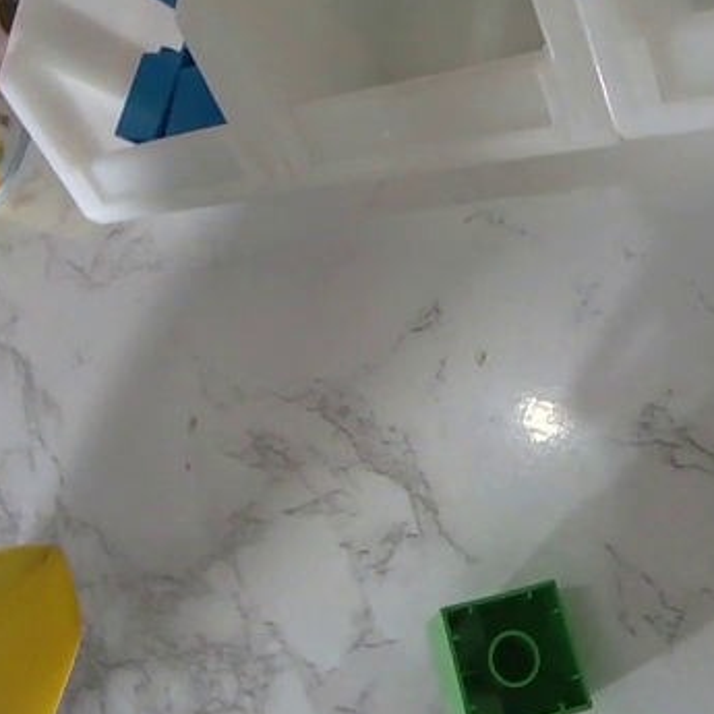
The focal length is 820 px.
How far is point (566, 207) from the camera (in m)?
0.25
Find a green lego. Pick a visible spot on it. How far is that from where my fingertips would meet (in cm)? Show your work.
Where the fingertips would meet: pixel (476, 594), depth ~ 9.3 cm
Green lego: pixel (510, 675), depth ~ 20.2 cm
Forward = object depth - fingertip depth = 20.2 - 9.3 = 10.9 cm
Right of the fingertips ~ 0.9 cm
Down from the fingertips ~ 6.3 cm
Total distance = sqrt(forward**2 + right**2 + down**2) = sqrt(10.9**2 + 0.9**2 + 6.3**2) = 12.6 cm
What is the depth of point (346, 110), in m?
0.25
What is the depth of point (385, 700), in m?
0.24
